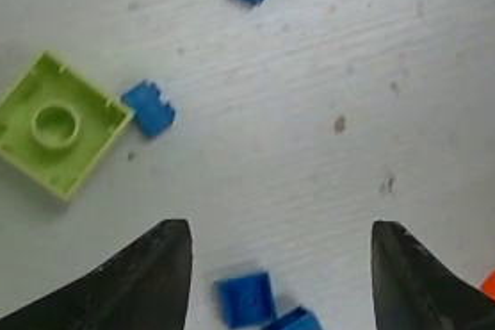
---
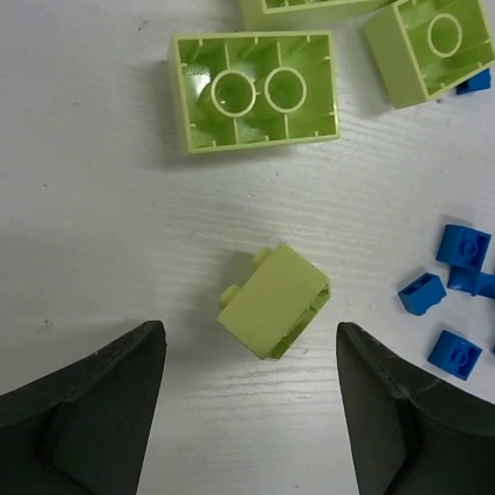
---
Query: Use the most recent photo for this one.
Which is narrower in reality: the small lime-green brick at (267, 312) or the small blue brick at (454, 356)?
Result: small blue brick
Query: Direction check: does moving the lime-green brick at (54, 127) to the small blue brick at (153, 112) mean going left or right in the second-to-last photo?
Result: right
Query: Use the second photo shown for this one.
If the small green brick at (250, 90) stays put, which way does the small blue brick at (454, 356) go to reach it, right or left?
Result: left
